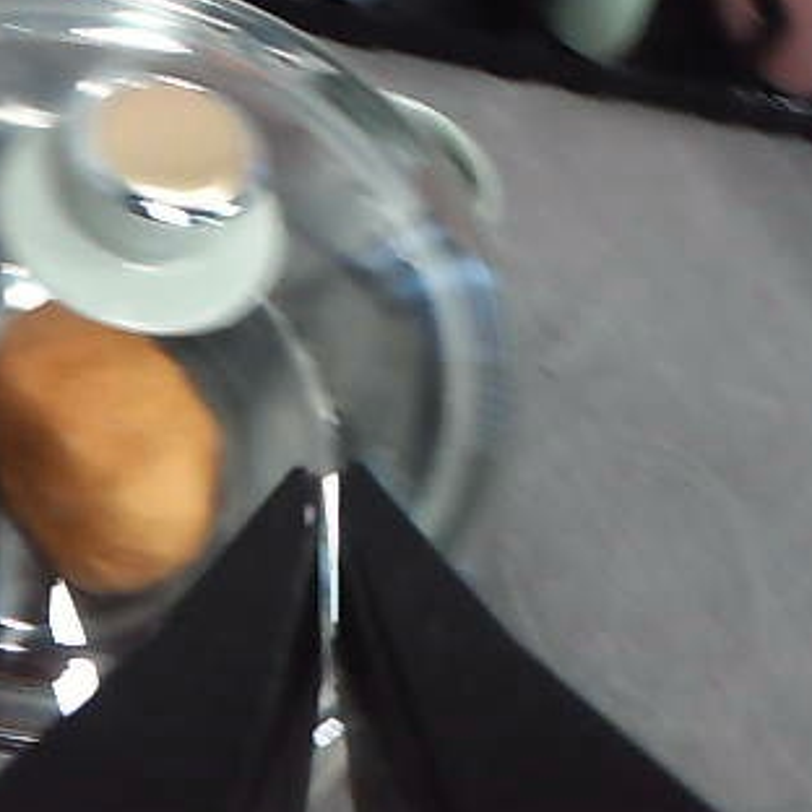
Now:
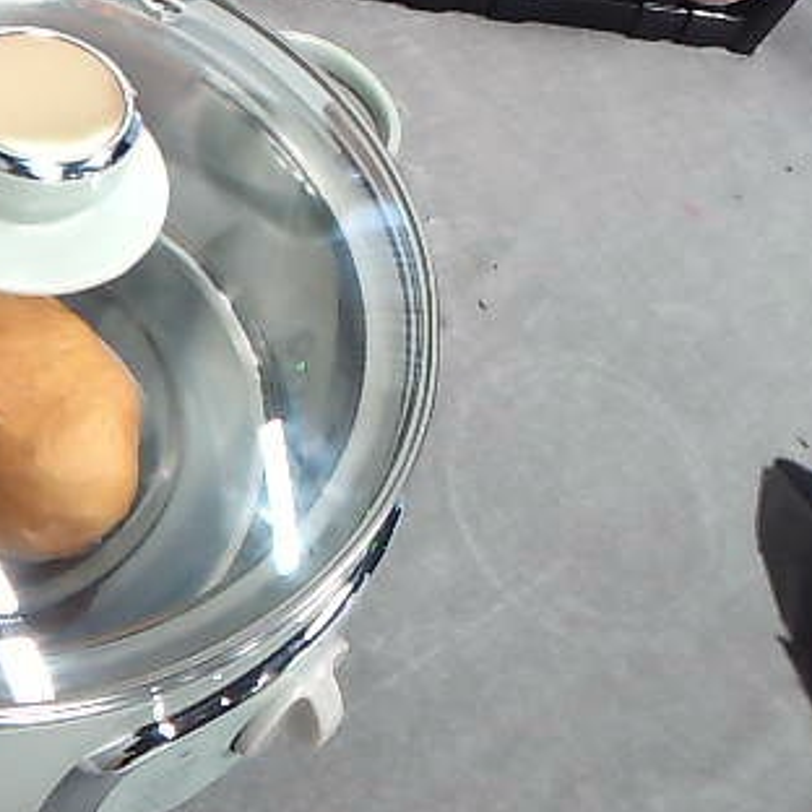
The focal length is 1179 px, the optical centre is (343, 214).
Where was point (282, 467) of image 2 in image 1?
hidden
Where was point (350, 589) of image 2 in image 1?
hidden
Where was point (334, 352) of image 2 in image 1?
[409, 412]
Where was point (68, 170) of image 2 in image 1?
[189, 216]
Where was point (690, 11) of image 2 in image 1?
[775, 100]
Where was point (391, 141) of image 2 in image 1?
[479, 208]
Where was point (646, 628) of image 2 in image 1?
[693, 717]
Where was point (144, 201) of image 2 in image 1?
[253, 252]
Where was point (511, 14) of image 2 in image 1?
[595, 89]
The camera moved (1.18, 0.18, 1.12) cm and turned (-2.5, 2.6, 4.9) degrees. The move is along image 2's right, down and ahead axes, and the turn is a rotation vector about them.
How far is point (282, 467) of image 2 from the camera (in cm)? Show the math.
Match in image 1: hidden, so can't triangulate
Depth by eye ≈ 38.8 cm
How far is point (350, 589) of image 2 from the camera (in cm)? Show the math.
Match in image 1: hidden, so can't triangulate
Depth by eye ≈ 30.2 cm
